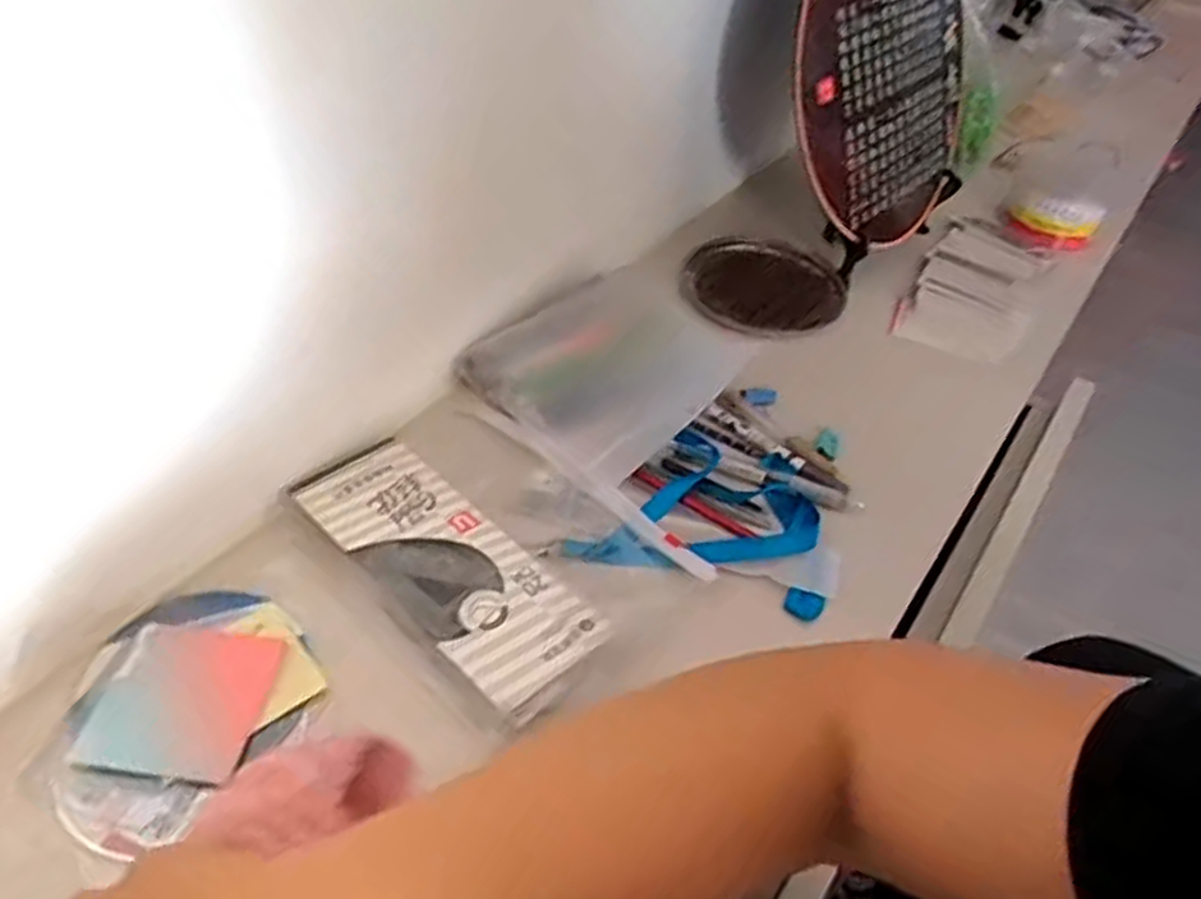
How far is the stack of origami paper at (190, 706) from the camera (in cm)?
44.1
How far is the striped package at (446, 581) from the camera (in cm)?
51.0
